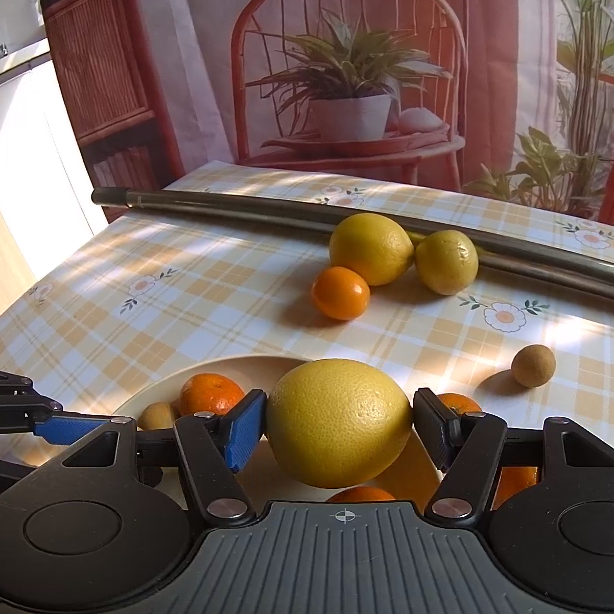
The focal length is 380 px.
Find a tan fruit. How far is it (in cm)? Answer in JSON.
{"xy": [447, 264], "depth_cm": 25.4}
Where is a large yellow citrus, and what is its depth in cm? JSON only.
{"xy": [339, 421], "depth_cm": 11.8}
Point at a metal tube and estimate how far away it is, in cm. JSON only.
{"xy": [541, 262], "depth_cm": 26.3}
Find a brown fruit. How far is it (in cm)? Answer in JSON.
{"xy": [532, 365], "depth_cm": 19.8}
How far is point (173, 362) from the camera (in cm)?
25.7
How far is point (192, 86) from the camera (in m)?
0.54
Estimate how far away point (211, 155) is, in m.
0.63
